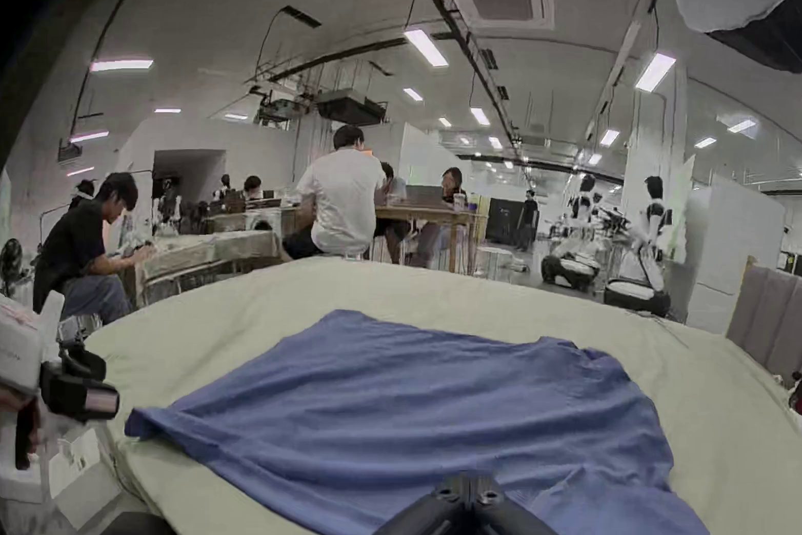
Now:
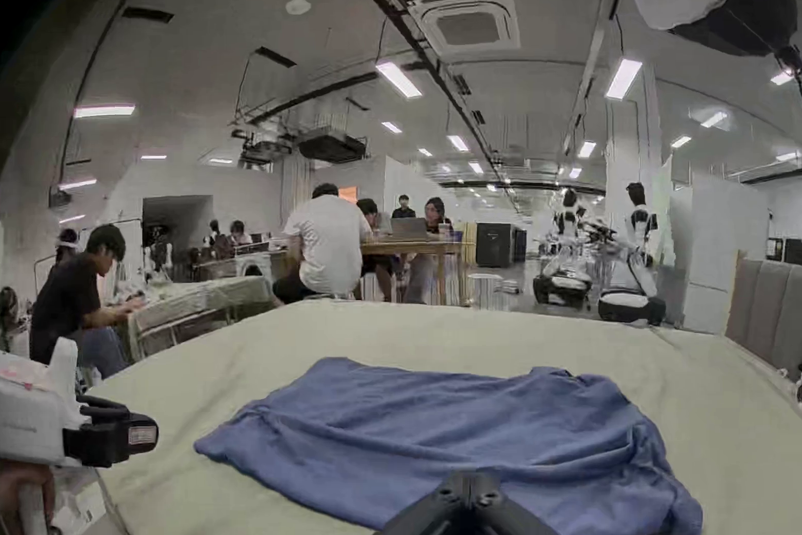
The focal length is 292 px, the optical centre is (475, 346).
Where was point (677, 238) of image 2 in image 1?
[689, 237]
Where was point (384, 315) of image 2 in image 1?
[397, 275]
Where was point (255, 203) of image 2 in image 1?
[269, 160]
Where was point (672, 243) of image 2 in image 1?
[684, 241]
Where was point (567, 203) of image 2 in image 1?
[584, 188]
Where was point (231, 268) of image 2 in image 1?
[240, 222]
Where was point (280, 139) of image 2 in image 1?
[299, 97]
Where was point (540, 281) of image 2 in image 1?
[549, 261]
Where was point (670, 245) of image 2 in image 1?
[682, 243]
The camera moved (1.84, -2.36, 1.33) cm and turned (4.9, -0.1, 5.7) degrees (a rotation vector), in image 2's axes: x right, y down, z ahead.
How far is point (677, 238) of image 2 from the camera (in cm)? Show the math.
In image 1: (689, 237)
Lens distortion: too large to triangulate
Estimated depth: about 275.3 cm
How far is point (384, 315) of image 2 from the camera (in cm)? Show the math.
In image 1: (397, 275)
Lens distortion: small
With the camera's turn undone = (397, 275) rotated by (-4.9, 0.1, -5.7) degrees = (393, 309)
Disparity in x = 393 - 384 = 9 px, too small to triangulate
Estimated depth: about 102.3 cm
